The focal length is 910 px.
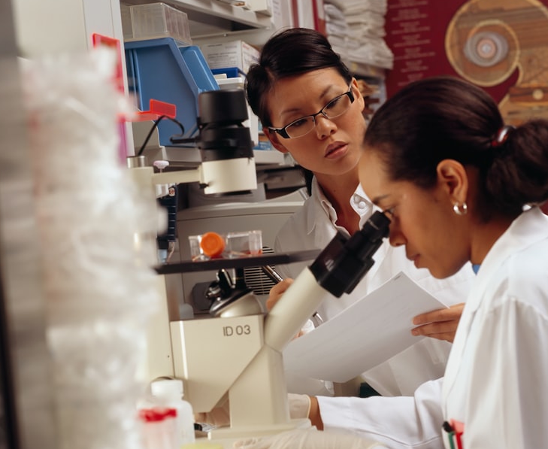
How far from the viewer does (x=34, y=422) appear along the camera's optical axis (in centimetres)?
84

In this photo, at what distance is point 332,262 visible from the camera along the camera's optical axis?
1.55 metres

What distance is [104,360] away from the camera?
0.89 metres

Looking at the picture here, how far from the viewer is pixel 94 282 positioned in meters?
0.89

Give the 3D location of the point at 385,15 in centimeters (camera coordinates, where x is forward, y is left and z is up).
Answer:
(430, -52, 98)

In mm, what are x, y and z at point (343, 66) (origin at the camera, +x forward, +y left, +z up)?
(2561, -196, 442)

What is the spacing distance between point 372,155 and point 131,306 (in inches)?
32.3

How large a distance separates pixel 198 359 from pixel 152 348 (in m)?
0.09

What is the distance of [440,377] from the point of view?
93.1 inches

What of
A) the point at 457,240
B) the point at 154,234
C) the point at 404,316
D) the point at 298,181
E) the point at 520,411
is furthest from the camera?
the point at 298,181

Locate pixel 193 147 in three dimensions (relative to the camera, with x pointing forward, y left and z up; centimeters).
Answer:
(273, 24, 23)

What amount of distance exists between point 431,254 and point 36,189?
88 centimetres

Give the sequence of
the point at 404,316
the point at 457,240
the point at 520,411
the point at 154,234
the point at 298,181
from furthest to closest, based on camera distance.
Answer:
the point at 298,181, the point at 404,316, the point at 457,240, the point at 520,411, the point at 154,234

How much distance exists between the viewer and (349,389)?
2501mm

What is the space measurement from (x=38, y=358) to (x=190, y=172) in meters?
0.71

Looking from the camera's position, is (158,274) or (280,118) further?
(280,118)

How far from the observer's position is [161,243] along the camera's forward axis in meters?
2.05

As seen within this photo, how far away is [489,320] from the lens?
4.61 feet

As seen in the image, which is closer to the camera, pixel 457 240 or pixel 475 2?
pixel 457 240

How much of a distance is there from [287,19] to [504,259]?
80.5 inches

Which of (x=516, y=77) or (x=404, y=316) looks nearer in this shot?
(x=404, y=316)

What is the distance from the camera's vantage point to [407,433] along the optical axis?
1.82 metres

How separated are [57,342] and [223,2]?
2127 millimetres
